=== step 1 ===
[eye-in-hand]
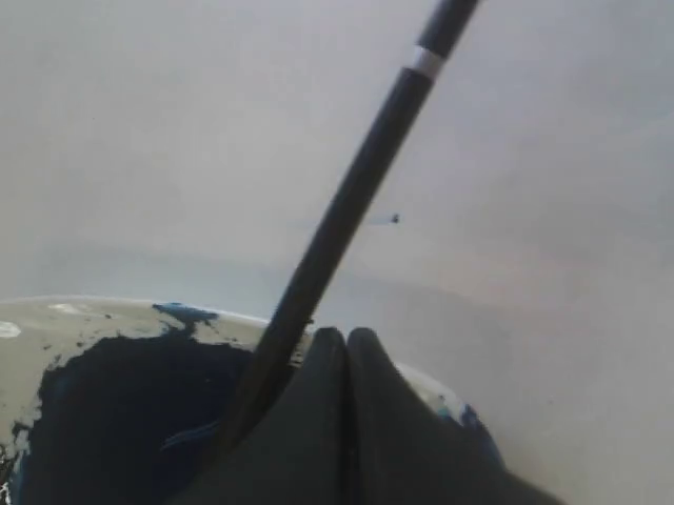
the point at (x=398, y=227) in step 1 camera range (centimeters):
18
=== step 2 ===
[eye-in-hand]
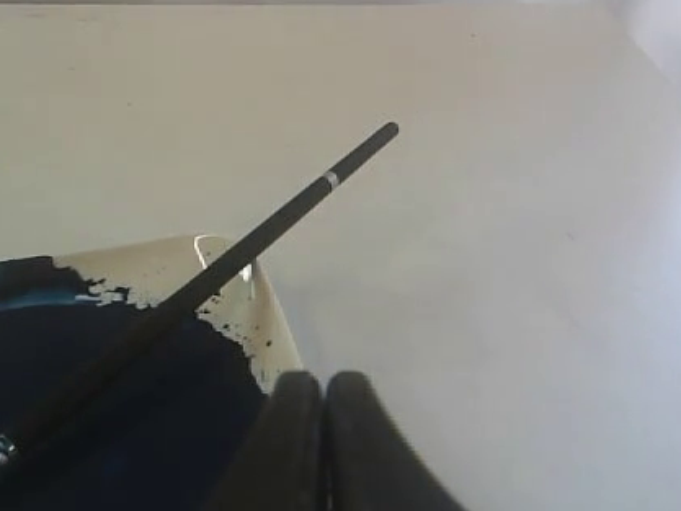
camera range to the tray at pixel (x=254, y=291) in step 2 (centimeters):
37
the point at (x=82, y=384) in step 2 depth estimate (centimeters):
32
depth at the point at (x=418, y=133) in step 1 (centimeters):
17
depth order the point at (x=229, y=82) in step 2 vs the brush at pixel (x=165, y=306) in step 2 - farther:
point at (x=229, y=82) in step 2
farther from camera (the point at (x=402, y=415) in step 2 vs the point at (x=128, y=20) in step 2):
point at (x=128, y=20) in step 2
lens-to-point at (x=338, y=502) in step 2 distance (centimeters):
9
